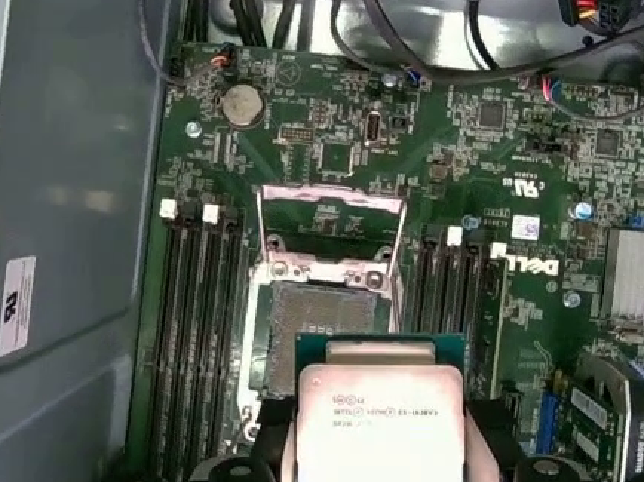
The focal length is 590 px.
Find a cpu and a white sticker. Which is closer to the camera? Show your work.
Cpu: at (379, 439), depth ≈ 14.5 cm
White sticker: at (17, 306), depth ≈ 18.5 cm
Comparison: 14.5 < 18.5
Closer to the camera: cpu
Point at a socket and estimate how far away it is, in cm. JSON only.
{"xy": [309, 307], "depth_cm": 28.7}
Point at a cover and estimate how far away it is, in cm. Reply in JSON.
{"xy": [327, 192], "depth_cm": 23.5}
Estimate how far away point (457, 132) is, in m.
0.291
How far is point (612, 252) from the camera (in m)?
0.283
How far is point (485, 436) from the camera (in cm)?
12.5
